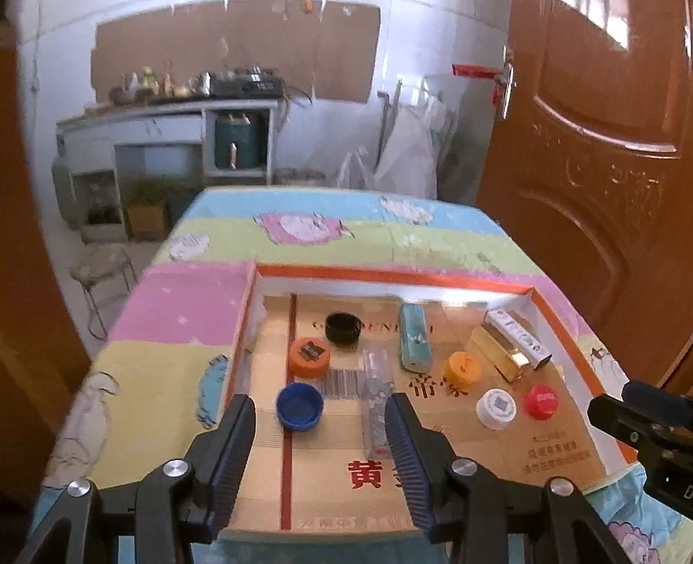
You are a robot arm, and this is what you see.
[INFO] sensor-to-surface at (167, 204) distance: 163.1 centimeters
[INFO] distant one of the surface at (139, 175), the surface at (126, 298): the surface at (139, 175)
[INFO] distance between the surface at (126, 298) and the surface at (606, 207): 164.0 centimeters
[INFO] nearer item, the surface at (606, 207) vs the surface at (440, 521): the surface at (440, 521)
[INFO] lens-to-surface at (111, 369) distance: 20.8 centimeters
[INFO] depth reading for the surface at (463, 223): 56.6 centimeters
